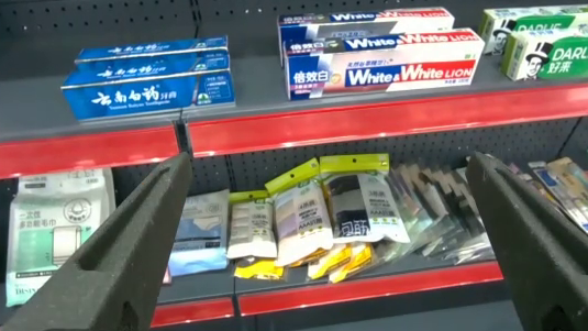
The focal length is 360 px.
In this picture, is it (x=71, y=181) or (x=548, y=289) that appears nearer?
(x=548, y=289)

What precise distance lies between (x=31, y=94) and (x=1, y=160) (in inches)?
4.14

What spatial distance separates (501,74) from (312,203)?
40.9 cm

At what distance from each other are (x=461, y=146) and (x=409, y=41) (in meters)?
0.541

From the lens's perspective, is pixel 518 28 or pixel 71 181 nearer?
pixel 518 28

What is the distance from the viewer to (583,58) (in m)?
0.429

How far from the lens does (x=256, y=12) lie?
622mm

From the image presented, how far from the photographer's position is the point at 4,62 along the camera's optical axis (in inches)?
21.27

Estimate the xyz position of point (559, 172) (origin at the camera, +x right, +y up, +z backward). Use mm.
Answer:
(641, -16, -870)

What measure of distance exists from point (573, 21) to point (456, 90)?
0.207m

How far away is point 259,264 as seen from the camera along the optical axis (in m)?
0.721

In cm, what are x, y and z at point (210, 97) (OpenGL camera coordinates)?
(-9.5, 7.7, -42.0)

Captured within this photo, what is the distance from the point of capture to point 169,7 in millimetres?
602

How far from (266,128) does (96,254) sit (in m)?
0.335

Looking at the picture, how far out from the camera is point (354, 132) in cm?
42.0

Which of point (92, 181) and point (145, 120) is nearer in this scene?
point (145, 120)

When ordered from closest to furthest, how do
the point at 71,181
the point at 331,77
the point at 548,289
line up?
the point at 548,289 → the point at 331,77 → the point at 71,181

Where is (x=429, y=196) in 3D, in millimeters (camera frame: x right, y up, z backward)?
(286, -66, -768)

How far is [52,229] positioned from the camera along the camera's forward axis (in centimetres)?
70.4

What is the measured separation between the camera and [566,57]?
426 millimetres

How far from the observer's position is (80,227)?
2.317 feet

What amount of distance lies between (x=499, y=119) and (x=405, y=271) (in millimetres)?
353

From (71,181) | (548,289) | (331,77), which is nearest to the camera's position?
(548,289)
